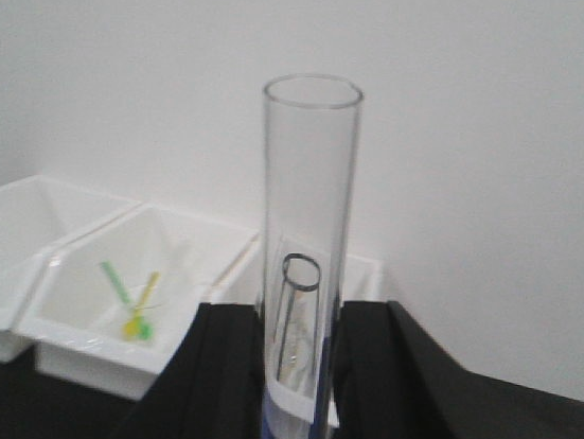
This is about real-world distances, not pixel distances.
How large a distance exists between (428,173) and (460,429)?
0.566 metres

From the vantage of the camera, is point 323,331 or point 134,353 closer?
point 323,331

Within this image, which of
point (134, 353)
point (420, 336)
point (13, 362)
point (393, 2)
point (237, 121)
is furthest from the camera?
point (237, 121)

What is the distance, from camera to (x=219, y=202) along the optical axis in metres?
0.671

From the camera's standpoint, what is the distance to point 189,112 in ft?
2.116

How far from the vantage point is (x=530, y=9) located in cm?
54.2

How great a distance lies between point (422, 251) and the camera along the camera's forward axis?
64.0 centimetres

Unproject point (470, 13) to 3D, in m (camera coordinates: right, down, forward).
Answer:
(0.191, -0.221, 0.554)

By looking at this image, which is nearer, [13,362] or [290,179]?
[290,179]

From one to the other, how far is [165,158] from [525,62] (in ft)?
1.434

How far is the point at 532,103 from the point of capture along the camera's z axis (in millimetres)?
569

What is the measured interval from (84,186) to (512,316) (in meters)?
0.574

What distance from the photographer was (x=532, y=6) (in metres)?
0.541

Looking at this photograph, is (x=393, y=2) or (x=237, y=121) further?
(x=237, y=121)

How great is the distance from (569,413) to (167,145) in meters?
0.584

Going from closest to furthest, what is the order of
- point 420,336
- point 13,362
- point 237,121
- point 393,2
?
point 420,336 < point 13,362 < point 393,2 < point 237,121

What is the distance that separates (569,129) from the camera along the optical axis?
22.45 inches

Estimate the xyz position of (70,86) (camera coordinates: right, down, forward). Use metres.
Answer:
(-0.283, -0.170, 0.665)

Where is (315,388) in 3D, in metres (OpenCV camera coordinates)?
(0.005, 0.036, 0.112)

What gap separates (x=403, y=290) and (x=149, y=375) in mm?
324

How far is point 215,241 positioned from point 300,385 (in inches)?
22.51

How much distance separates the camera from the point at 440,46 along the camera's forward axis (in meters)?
0.569

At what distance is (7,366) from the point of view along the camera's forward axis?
0.522 metres
